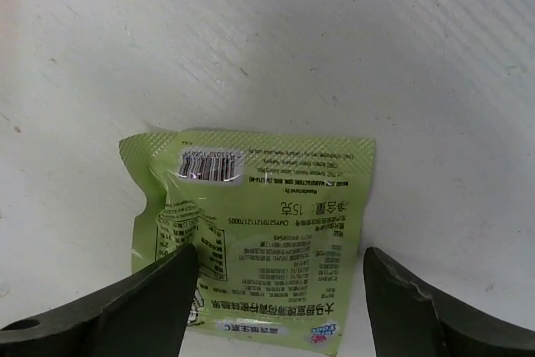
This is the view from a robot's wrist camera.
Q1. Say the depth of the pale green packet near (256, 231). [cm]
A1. The pale green packet near (256, 231) sits about 13.7 cm away.

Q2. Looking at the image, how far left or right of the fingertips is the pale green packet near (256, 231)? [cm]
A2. For the pale green packet near (256, 231): 0.8 cm to the left.

